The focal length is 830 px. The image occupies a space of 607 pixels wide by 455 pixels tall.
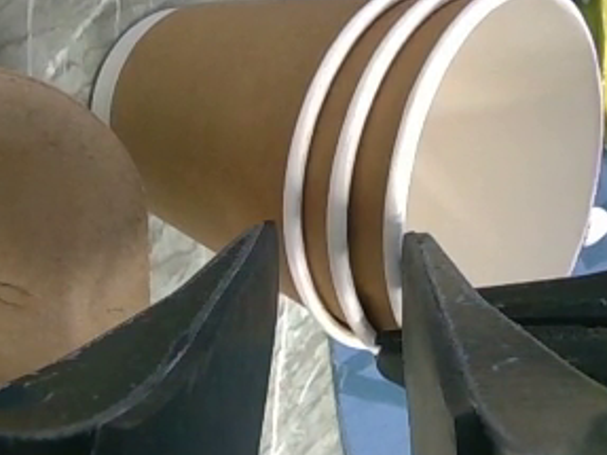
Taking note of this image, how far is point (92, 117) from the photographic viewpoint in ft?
0.528

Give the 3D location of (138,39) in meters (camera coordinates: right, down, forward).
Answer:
(-0.046, -0.052, 0.230)

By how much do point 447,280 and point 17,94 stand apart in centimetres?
8.3

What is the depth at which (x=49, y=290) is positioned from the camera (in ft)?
0.571

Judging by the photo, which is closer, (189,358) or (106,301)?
(189,358)

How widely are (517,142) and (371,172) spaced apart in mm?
77

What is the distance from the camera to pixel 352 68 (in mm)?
163

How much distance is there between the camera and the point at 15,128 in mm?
151

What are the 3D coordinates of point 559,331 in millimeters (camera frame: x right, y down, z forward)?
(44, 18, 142)

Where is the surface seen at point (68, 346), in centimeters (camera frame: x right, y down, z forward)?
(-4.8, 2.4, 17.9)

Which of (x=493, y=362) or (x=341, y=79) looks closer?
(x=493, y=362)

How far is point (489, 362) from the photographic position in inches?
3.42

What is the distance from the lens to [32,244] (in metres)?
0.174

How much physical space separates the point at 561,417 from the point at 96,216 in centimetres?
11.8

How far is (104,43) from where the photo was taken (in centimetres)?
23.3

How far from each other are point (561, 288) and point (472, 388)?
0.073 m

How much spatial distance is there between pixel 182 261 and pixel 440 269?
0.542 ft

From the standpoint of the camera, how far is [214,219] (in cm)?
20.4

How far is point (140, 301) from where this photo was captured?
18.0 cm

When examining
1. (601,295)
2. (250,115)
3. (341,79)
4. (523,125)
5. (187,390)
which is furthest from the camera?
(523,125)

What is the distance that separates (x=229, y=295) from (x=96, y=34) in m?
0.145

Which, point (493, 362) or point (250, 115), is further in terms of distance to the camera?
point (250, 115)

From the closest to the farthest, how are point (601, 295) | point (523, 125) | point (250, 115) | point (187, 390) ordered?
point (187, 390) → point (601, 295) → point (250, 115) → point (523, 125)
